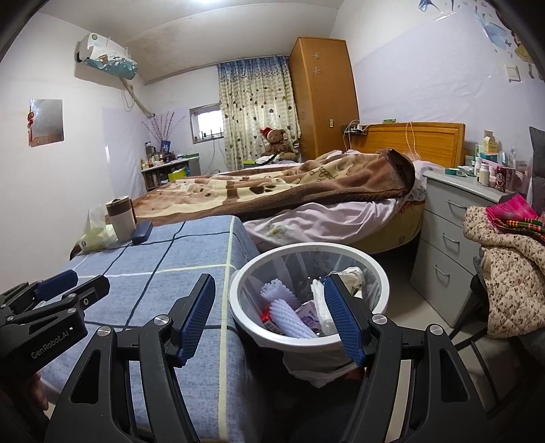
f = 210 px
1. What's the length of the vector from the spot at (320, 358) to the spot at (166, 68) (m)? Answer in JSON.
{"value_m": 3.30}
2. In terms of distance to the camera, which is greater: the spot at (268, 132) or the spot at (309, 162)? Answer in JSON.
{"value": "spot at (268, 132)"}
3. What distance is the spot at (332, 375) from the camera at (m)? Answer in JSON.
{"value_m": 0.21}
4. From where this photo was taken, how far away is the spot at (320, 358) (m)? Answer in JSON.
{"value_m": 0.22}
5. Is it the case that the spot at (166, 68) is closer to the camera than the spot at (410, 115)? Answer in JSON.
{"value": false}
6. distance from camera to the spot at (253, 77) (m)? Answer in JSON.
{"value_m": 2.32}
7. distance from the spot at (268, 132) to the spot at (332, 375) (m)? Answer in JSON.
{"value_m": 2.82}
